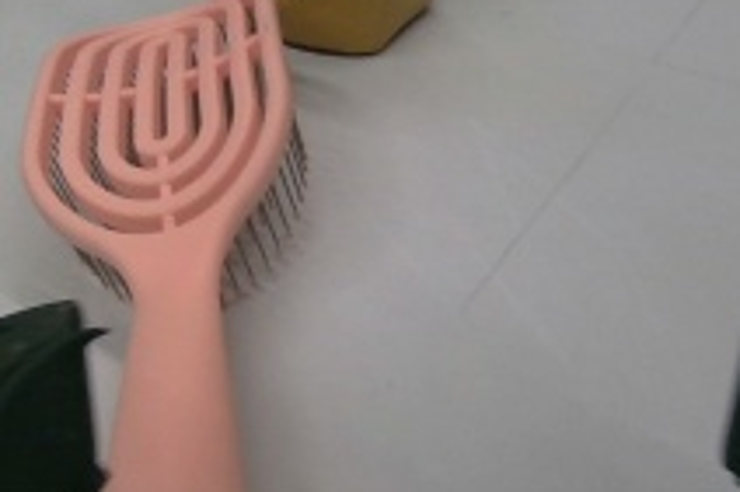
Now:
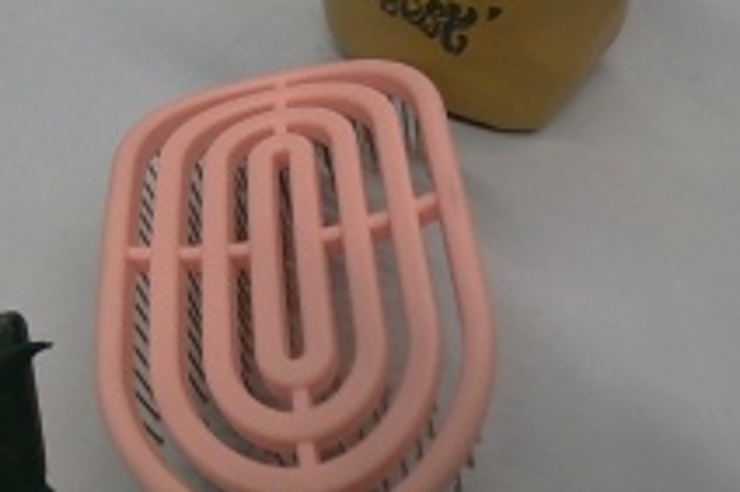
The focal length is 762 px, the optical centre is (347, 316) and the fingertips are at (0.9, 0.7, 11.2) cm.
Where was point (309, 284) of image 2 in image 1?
[172, 98]
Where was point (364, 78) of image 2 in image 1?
out of view
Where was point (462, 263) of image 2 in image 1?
[272, 69]
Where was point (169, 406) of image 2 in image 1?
[74, 177]
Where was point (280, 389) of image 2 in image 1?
[150, 157]
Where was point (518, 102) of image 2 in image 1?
[356, 28]
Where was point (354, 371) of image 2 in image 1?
[198, 139]
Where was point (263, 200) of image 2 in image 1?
[148, 68]
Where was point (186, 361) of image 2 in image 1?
[87, 151]
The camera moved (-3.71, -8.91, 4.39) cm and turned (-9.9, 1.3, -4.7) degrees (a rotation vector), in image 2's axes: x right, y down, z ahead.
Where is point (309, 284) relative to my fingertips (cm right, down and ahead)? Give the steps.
Same point in image 1: (172, 98)
Lens distortion: small
With the camera's turn undone = (172, 98) rotated by (9.9, -1.3, 4.7) degrees = (166, -71)
Shift in y = -71 - 284 = -355 px
Pixels from centre = -71 - 316 = -387 px
Depth = (focal length * move down - pixels from centre * move ahead) / shift = (762 * (-8.91) - (-387) * 4.39) / (-355) = (-6789.42 - (-1698.93)) / (-355) = -5090.49 / (-355) = 14.3 cm
Right of the camera = (x - centre x) * depth / focal length = (309 - 347) * 14.3 / 762 = -0.7 cm
Down from the camera = (y - centre y) * depth / focal length = (284 - 316) * 14.3 / 762 = -0.6 cm
From the fingertips = (right, down, depth) - fingertips = (-0.7, -0.6, 14.3) - (0.9, 0.7, 11.2) = (-1.6, -1.3, 3.1) cm
Between the fingers? no
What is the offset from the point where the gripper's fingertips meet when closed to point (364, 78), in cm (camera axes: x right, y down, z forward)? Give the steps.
Same point in image 1: out of view, so can't triangulate
Depth: about 17.3 cm
Right of the camera = (x - centre x) * depth / focal length = (364 - 347) * 17.3 / 762 = 0.4 cm
Down from the camera = (y - centre y) * depth / focal length = (78 - 316) * 17.3 / 762 = -5.4 cm
From the fingertips = (right, down, depth) - fingertips = (0.4, -5.4, 17.3) - (0.9, 0.7, 11.2) = (-0.5, -6.1, 6.1) cm
Between the fingers? no
